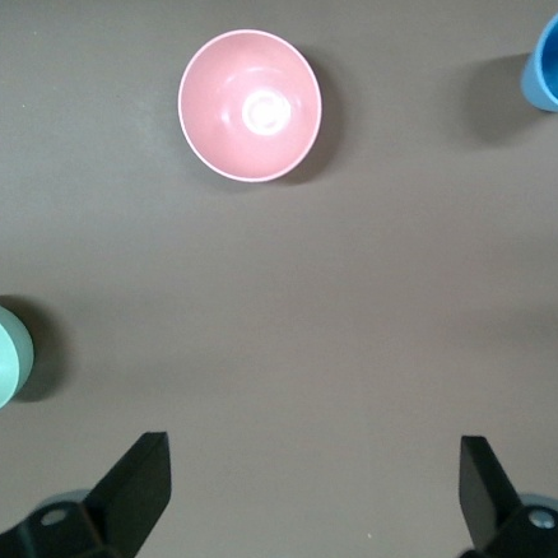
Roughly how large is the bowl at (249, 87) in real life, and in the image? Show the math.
True span ~ 13.8 cm
Opposite edges: (250, 29), (250, 181)
Span in the image = 181 - 29 = 152 px
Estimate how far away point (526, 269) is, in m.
0.515
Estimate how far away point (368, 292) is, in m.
0.537
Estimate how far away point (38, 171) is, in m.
0.548
